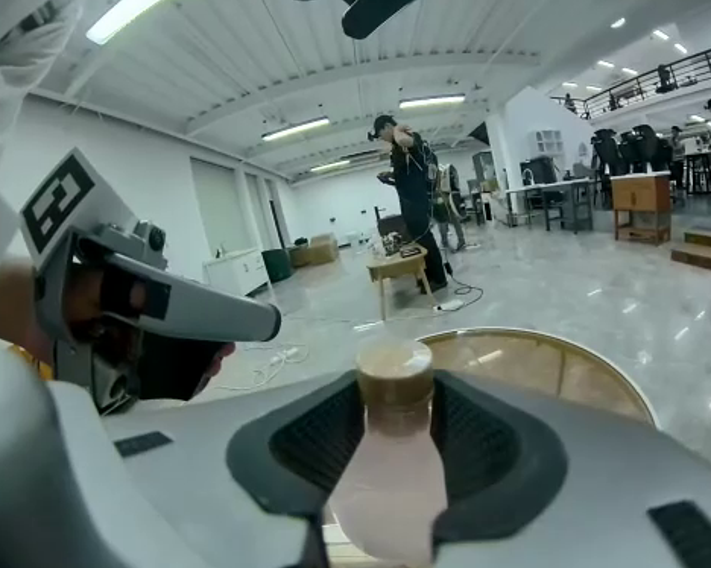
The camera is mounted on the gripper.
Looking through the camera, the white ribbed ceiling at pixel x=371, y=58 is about 81 in away.
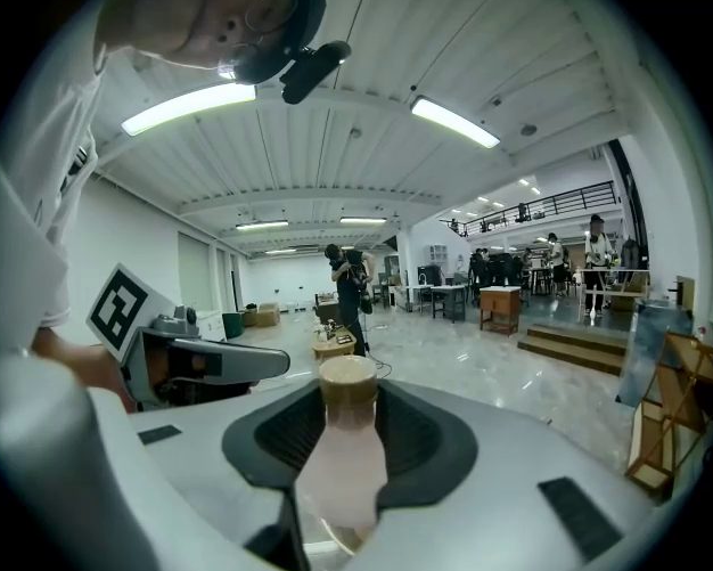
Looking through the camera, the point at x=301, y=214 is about 152 in away.
